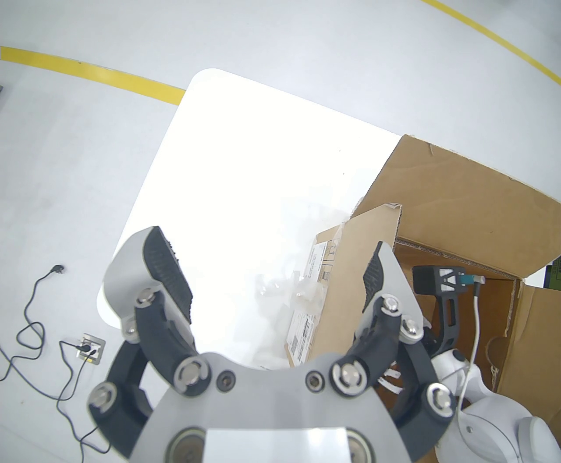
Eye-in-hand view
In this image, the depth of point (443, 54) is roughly 137.1 centimeters.
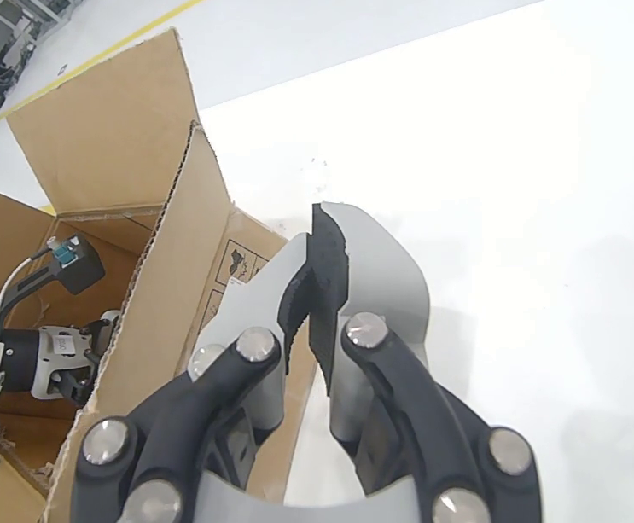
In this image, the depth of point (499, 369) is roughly 31.3 centimeters.
